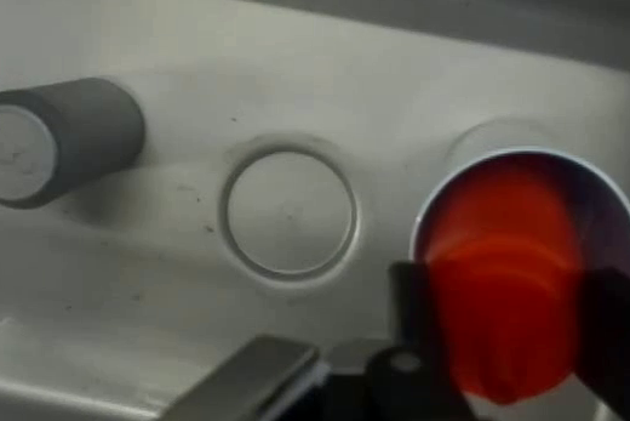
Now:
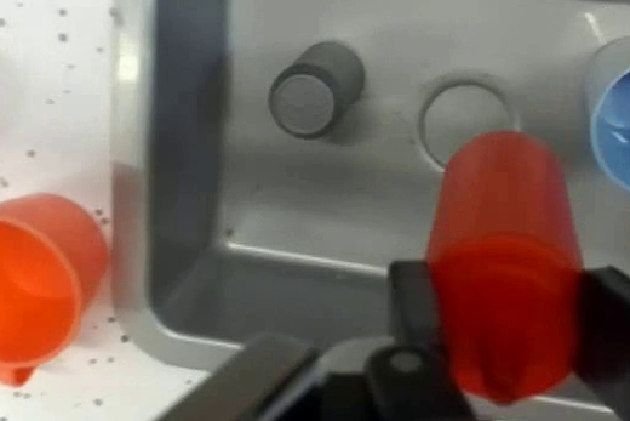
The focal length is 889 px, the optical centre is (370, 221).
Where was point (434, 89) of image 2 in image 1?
[244, 155]
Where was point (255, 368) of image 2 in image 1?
on the gripper
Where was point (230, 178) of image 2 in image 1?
out of view
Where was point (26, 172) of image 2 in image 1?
out of view
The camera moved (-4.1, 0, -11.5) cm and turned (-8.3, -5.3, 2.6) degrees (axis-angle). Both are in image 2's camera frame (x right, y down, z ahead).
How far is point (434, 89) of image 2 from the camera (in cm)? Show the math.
Same point in image 1: (244, 155)
Lens distortion: small
Without the rotation = (244, 155) rotated by (8.3, 5.3, -2.6) degrees = (320, 28)
Disparity in x = 320 - 434 = -114 px
Pixels from centre = 320 - 370 = -50 px
Depth = (focal length · move right - pixels from centre · move ahead) / disparity = (889 · (-4.1) - (-50) · (-11.5)) / (-114) = (-3644.9 - 575) / (-114) = -4219.9 / (-114) = 37.0 cm
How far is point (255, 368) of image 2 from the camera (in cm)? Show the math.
Same point in image 1: it moves with the camera, so can't triangulate
Estimated depth ≈ 12.2 cm
